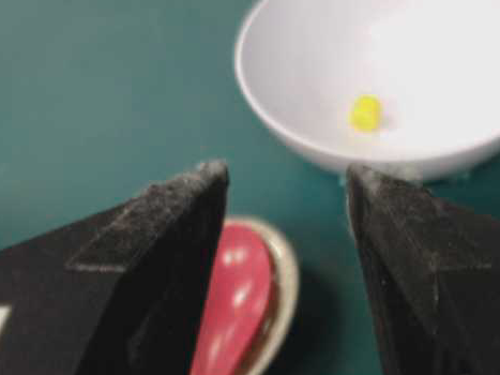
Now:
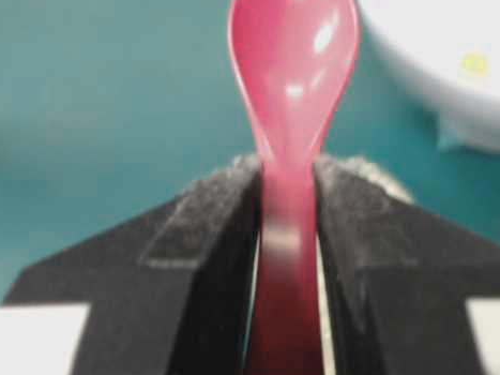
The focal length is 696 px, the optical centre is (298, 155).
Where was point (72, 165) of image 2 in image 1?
[13, 233]
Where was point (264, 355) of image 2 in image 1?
out of view
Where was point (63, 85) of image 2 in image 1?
[10, 157]
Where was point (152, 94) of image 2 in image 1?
[86, 158]
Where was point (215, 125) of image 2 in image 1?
[138, 183]
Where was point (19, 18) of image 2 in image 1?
out of view
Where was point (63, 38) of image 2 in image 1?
[13, 111]
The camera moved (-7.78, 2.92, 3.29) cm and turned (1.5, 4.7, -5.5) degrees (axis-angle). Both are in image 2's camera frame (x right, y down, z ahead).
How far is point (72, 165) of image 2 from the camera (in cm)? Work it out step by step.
In image 1: (13, 233)
Lens distortion: small
With the camera's turn undone = (13, 233) rotated by (-1.5, -4.7, 5.5) degrees = (-64, 223)
Shift in x = -64 - 72 = -136 px
Pixels from centre = -64 - 298 = -362 px
Depth = (focal length * move right - pixels from centre * move ahead) / shift = (696 * (-7.78) - (-362) * 3.29) / (-136) = (-5414.88 - (-1190.98)) / (-136) = -4223.9 / (-136) = 31.1 cm
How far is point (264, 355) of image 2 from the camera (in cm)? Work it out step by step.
In image 1: out of view, so can't triangulate
Depth by eye: about 14.1 cm
